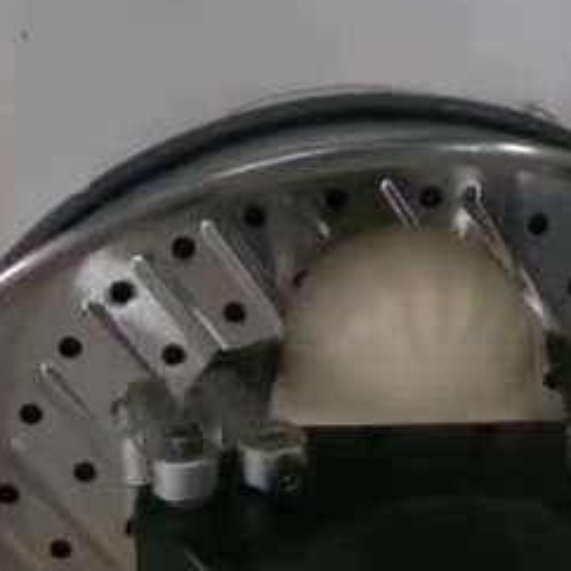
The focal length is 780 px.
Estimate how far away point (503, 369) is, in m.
0.232
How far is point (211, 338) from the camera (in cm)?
23.7
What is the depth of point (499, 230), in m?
0.241
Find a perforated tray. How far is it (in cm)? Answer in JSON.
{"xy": [86, 423], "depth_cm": 23.7}
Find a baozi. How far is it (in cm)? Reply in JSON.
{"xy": [411, 307], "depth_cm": 23.5}
